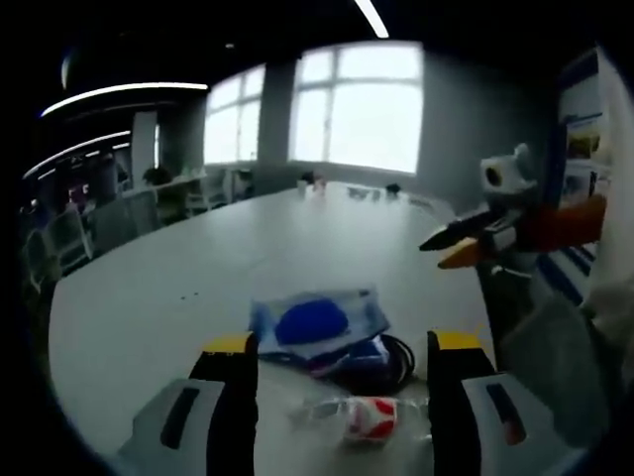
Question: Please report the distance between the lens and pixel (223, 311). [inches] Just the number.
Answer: 13.6

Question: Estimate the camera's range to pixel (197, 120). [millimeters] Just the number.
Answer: 3214

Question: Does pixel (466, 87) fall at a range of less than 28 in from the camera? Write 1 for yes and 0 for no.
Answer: 0

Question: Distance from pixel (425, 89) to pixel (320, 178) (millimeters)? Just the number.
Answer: 1685

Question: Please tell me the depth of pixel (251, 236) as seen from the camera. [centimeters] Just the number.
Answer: 67.8

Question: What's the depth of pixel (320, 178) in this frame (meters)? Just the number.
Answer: 1.391

